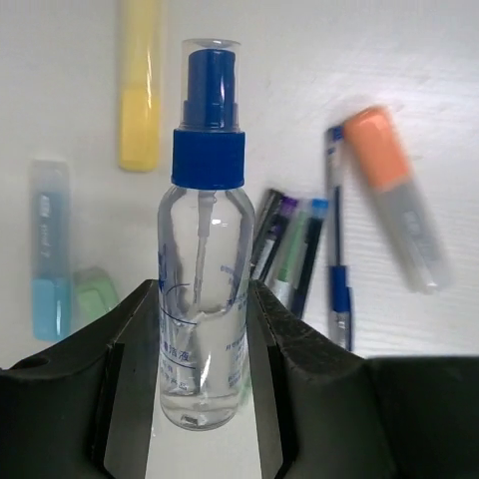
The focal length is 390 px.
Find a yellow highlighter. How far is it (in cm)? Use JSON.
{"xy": [140, 14], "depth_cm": 22.1}
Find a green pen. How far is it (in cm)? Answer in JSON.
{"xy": [281, 278], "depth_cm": 24.5}
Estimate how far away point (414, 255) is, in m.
0.240
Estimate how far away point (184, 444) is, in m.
0.278
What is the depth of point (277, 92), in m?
0.227
